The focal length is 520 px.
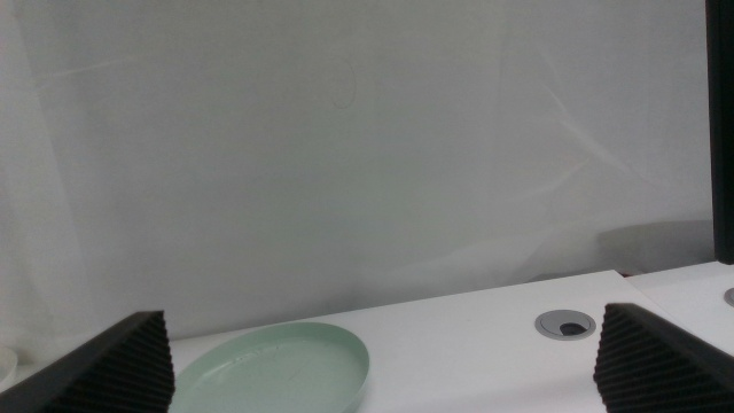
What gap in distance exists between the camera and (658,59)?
60.7 centimetres

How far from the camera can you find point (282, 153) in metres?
0.57

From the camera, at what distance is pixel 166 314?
611 millimetres

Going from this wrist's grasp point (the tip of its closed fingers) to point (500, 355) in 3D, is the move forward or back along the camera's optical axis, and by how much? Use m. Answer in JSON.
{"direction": "forward", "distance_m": 0.364}

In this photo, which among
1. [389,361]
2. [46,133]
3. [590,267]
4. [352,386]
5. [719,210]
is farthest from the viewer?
[590,267]

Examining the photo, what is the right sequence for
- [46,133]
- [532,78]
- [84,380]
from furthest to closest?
[532,78] → [46,133] → [84,380]

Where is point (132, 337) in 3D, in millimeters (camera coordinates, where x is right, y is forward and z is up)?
(-45, 103, -25)

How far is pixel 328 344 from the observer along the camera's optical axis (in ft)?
1.73

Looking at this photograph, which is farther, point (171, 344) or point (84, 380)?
point (171, 344)

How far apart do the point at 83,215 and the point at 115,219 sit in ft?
0.11

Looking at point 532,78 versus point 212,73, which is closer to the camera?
point 212,73

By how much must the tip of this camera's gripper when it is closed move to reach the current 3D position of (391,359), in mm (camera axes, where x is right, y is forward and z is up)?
(24, 379, -112)

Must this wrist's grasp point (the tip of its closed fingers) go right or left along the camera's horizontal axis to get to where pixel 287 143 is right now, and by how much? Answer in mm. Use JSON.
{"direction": "left", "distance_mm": 87}

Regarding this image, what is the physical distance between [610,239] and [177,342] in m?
0.54

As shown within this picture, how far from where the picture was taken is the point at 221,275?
1.988 ft

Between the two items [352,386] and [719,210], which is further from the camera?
[352,386]

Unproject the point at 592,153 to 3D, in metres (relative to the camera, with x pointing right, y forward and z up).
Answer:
(0.281, 0.627, 0.068)

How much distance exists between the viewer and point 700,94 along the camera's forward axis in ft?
2.06

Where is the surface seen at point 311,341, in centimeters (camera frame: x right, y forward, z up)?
(-5.0, 54.0, -13.7)

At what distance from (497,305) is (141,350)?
0.51m

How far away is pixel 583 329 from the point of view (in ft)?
1.64

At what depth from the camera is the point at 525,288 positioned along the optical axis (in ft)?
1.99

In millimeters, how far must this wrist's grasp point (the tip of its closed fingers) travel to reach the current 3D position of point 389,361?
392

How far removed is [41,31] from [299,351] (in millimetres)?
410

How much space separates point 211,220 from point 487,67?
0.35m

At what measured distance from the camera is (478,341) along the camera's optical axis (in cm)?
51.0

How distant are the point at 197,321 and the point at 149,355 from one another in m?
0.54
